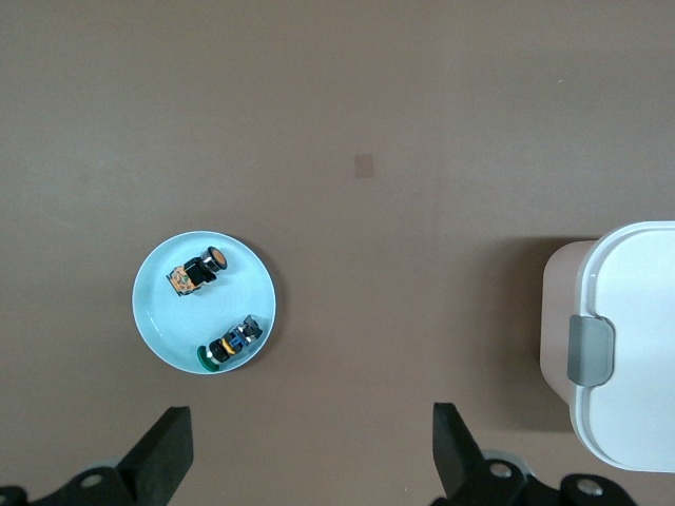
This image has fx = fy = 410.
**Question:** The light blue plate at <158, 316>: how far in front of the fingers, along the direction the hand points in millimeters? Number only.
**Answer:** 374

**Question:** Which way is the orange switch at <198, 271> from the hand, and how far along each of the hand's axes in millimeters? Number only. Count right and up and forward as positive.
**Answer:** -166, 15, 342

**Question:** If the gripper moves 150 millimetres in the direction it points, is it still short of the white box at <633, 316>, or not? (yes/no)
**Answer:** Yes.

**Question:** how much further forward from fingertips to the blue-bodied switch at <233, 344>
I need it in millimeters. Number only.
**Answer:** 333

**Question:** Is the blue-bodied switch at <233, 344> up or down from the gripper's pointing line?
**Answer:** down

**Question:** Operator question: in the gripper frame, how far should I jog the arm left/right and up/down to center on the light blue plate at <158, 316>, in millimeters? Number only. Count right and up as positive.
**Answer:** -233, -50

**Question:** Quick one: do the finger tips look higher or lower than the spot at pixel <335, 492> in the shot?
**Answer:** Higher.

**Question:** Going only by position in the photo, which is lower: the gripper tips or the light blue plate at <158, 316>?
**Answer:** The gripper tips.

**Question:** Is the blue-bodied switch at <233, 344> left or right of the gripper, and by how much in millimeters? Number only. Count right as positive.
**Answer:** -122

